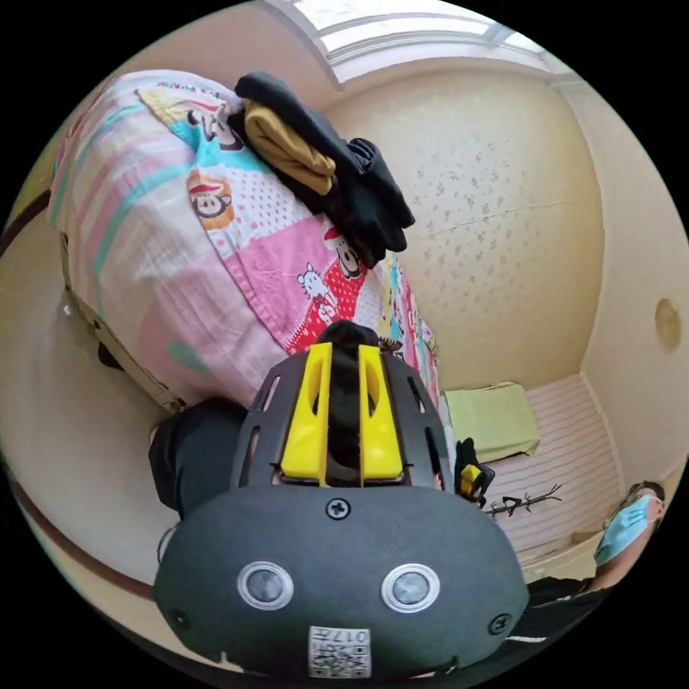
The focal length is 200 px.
The spot at <372, 172> has a depth from the camera of 0.32 m.
The estimated distance from the spot at <380, 202> to the spot at <358, 497> is 0.51 m.
Out of the spot at <358, 497> and the spot at <380, 202>, closest to the camera is the spot at <358, 497>.
